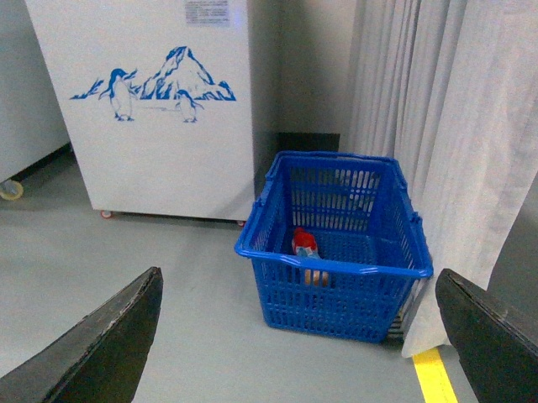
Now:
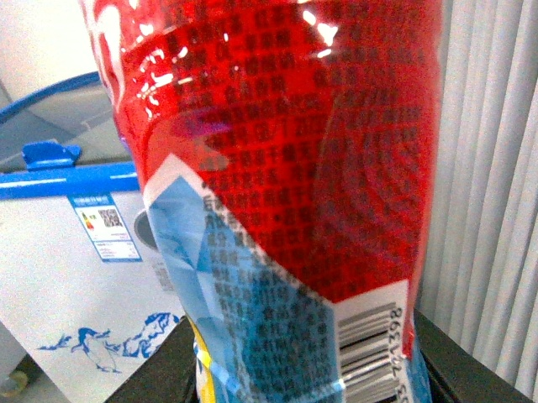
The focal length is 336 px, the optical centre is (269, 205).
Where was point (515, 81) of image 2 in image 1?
out of view
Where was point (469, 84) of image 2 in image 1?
out of view
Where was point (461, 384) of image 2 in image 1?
on the gripper
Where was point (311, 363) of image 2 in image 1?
out of view
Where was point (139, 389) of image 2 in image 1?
on the gripper
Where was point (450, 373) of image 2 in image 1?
on the gripper
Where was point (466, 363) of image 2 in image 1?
on the gripper
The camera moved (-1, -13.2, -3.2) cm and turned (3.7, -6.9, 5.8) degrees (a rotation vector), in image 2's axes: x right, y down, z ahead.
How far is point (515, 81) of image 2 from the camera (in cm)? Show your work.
Same point in image 1: out of view, so can't triangulate
Depth ≈ 43.2 cm
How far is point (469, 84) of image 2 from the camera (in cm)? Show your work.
Same point in image 1: out of view, so can't triangulate
Depth ≈ 49.7 cm
